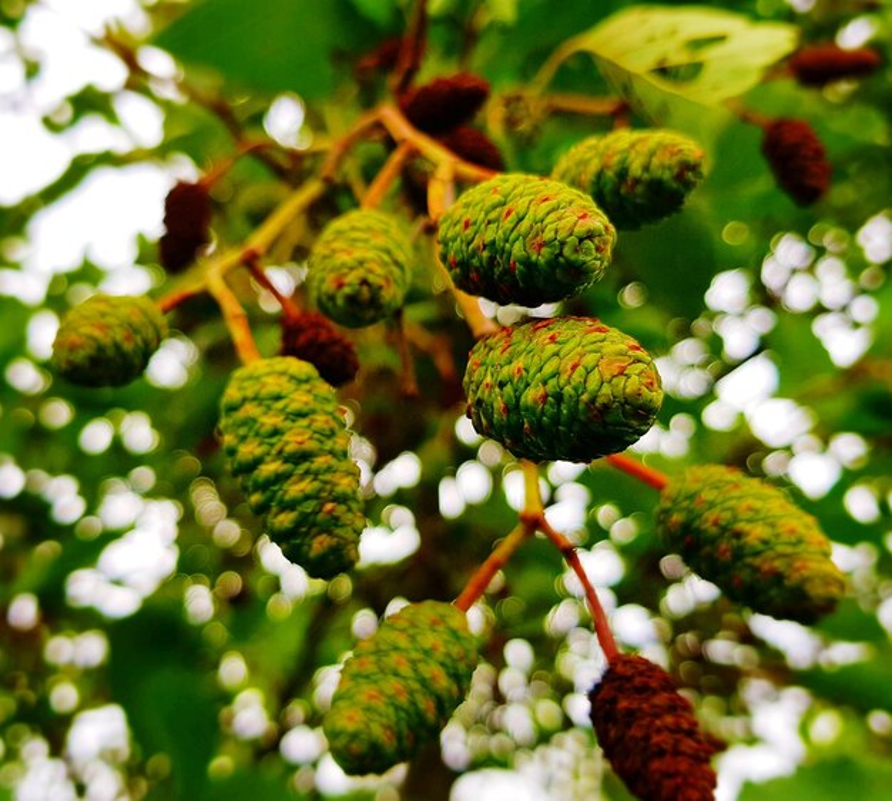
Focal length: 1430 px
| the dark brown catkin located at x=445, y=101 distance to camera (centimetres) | 16.8 |
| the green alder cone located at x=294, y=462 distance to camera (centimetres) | 14.0 |
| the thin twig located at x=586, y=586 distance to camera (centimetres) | 14.9 |
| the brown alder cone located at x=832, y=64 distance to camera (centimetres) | 20.7 |
